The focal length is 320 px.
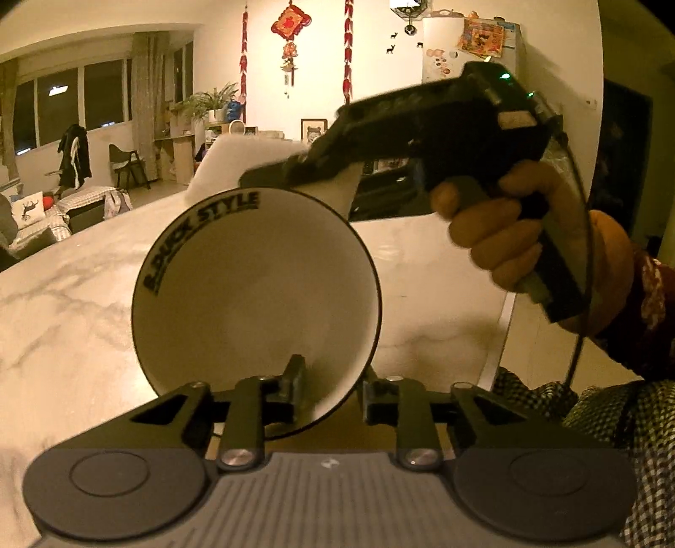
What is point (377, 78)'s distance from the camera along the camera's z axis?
2829 mm

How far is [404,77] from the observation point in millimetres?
2729

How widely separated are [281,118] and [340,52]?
3.622ft

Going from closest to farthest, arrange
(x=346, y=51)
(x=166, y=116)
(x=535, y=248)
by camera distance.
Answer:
(x=535, y=248) → (x=346, y=51) → (x=166, y=116)

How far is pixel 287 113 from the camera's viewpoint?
331.8cm

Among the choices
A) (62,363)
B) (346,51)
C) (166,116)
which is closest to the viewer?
(62,363)

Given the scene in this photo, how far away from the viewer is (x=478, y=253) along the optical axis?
17.9 centimetres

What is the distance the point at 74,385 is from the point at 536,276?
41.0cm

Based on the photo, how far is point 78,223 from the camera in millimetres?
2262

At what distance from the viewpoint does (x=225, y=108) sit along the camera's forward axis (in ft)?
10.585

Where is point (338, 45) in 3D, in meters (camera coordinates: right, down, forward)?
(0.096, -2.944, 2.716)

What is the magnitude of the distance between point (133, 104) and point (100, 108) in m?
0.502

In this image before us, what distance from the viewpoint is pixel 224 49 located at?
9.654 feet

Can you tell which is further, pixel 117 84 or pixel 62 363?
pixel 117 84

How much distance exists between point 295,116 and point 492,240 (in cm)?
389.2

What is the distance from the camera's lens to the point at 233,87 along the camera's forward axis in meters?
3.207

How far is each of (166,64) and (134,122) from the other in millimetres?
1047

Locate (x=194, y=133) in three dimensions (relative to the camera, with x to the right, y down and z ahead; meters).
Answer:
(-1.858, -2.332, 3.581)

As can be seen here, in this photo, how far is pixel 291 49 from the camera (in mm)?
2845

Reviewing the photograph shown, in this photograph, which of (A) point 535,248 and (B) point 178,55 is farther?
(B) point 178,55

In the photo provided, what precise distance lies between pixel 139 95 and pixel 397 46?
3.500 metres

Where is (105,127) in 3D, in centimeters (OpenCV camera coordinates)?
(-306.8, -240.4, 299.1)
